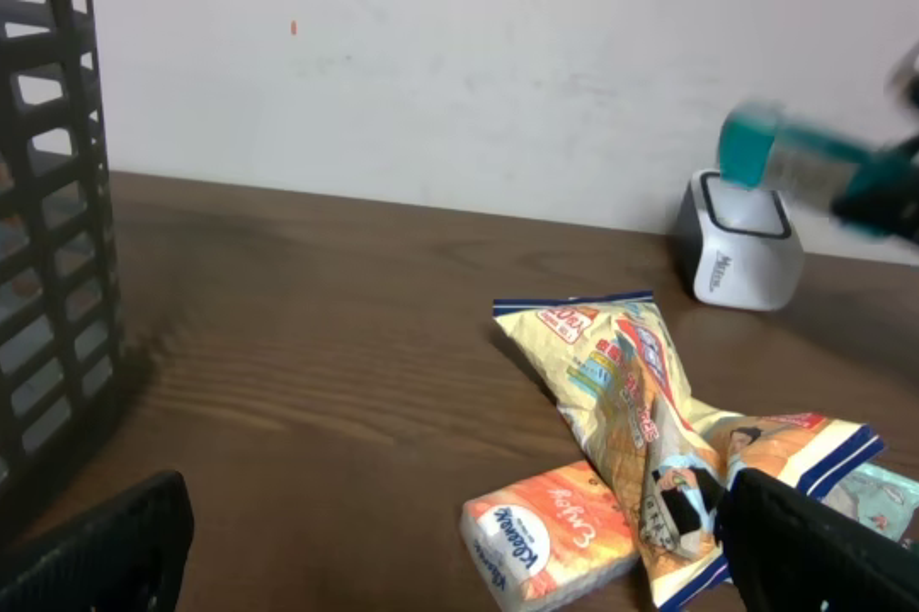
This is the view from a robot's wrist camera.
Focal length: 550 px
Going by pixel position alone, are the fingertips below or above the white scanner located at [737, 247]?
Below

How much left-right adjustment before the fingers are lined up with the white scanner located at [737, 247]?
Right: 23.8 centimeters

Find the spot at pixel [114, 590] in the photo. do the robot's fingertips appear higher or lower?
Higher

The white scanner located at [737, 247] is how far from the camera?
45.7 centimeters

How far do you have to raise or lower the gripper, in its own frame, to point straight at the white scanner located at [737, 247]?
Down: 8.4 centimeters

